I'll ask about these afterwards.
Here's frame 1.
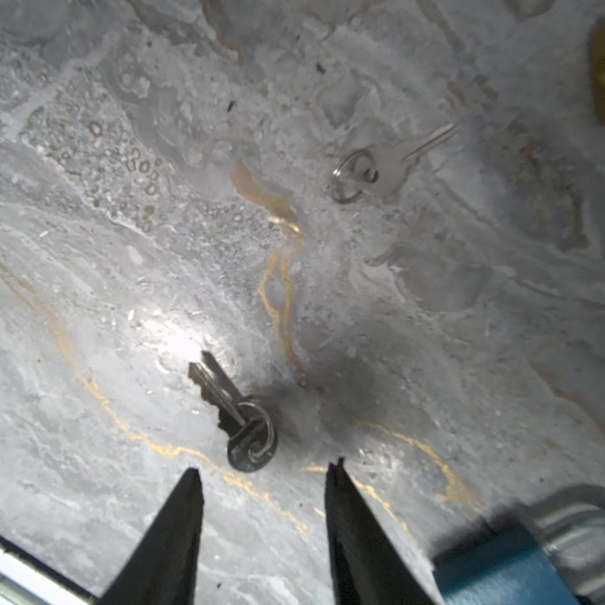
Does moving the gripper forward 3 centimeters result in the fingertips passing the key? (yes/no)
no
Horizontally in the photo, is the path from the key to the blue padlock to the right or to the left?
right
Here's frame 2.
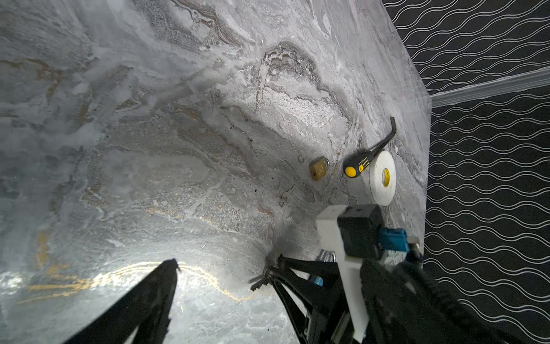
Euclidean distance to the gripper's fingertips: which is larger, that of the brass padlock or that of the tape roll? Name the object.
tape roll
